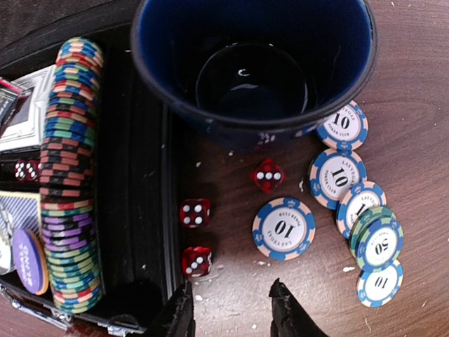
Question: To drag the dark blue cup away from the red dice near x=197, y=259, should I pull it rightward in the picture?
Answer: Yes

Question: Would it be false to say the dark blue cup is to the right of the red dice near x=197, y=259 from the camera's view?
Answer: No

Question: If the image is revealed gradually from the bottom up, which of the red dice near x=197, y=259 or the dark blue cup appears last?
Answer: The dark blue cup

